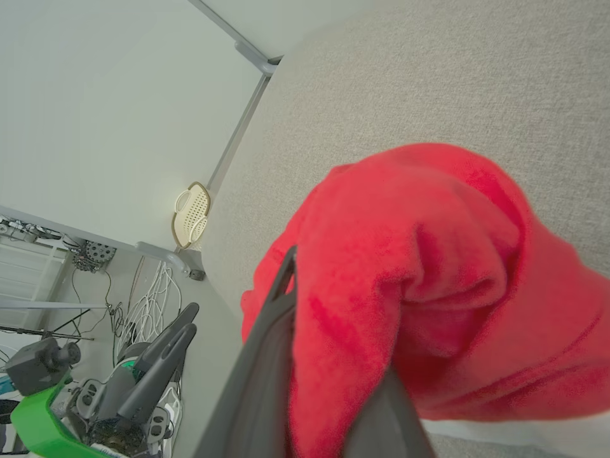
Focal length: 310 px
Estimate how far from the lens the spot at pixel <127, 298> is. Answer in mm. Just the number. 1661
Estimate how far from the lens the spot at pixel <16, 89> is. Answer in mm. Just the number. 843
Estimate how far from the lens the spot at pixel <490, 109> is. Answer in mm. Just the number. 214
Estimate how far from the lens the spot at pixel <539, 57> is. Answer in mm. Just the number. 201
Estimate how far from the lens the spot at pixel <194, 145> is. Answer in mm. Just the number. 1201
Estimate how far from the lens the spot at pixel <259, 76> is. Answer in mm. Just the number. 1254
